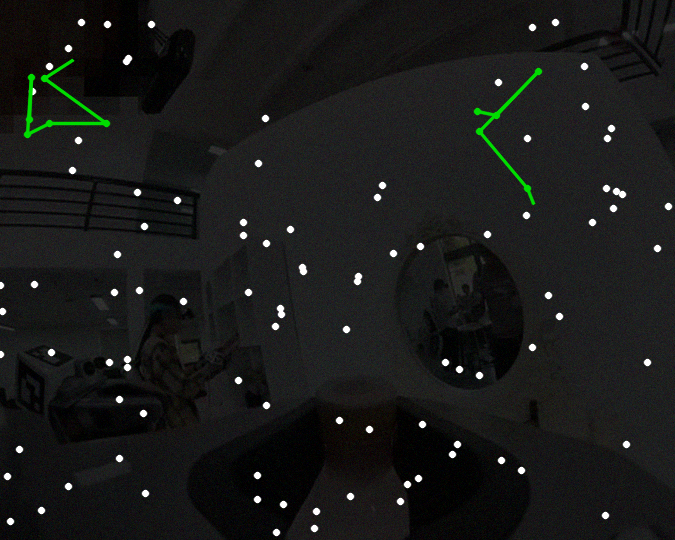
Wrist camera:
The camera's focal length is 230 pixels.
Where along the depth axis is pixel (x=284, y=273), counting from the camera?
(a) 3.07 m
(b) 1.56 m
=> b
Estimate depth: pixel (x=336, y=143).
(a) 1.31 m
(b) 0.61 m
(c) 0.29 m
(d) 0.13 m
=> a
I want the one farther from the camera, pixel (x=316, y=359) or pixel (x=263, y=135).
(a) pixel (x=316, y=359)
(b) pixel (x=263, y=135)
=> b
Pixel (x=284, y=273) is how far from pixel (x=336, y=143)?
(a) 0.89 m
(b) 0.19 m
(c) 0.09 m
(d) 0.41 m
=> a
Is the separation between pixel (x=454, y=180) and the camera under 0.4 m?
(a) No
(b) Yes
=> a
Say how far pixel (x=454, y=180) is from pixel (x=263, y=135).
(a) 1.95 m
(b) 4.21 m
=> a
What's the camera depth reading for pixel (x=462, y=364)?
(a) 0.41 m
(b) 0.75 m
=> b
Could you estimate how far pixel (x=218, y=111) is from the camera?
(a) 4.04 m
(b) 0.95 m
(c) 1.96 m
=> a
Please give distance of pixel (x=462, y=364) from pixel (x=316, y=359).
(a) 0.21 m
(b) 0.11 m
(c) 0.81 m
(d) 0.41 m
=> c
